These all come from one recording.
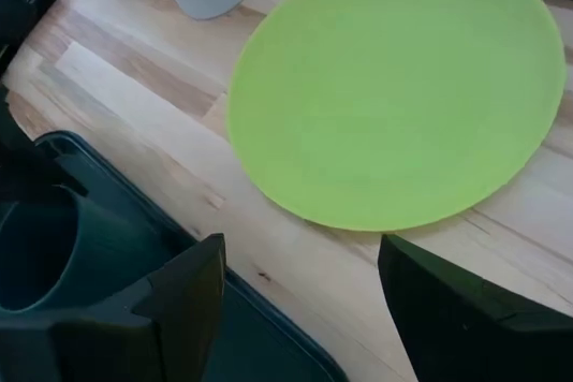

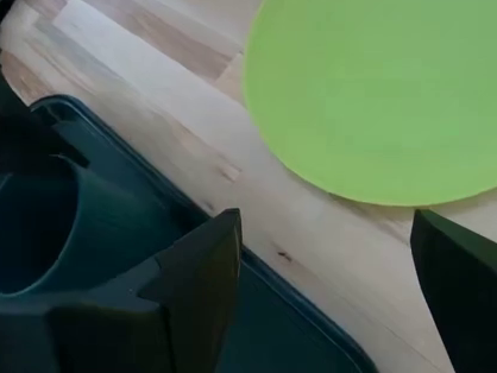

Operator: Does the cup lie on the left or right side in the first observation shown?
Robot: Left.
